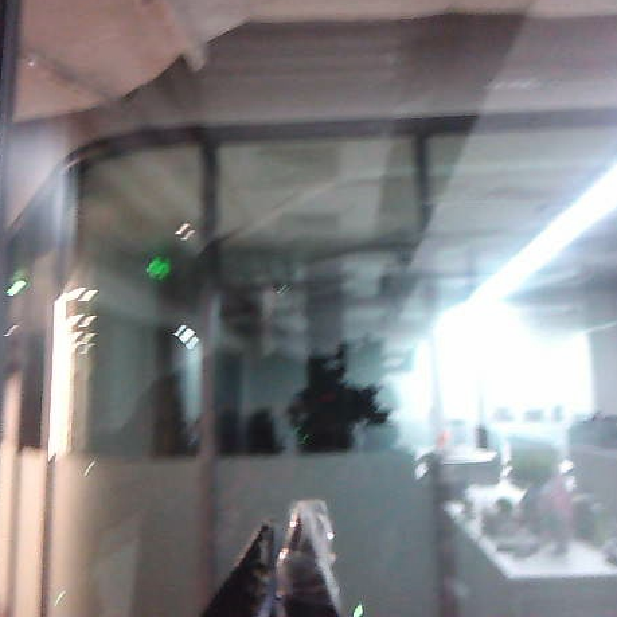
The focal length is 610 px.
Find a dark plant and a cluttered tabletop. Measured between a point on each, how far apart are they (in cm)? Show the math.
Dark plant: at (332, 405), depth ≈ 264.9 cm
Cluttered tabletop: at (551, 537), depth ≈ 242.2 cm
Offset in the image plane ≈ 98.9 cm
Depth offset = 264.9 − 242.2 = 22.7 cm
Straight-line distance = √(offset in the image plane² + depth offset²) = √(98.9² + 22.7²) = 101.5 cm
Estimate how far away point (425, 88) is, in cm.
224.7
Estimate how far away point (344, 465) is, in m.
2.575
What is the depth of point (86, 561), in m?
2.658
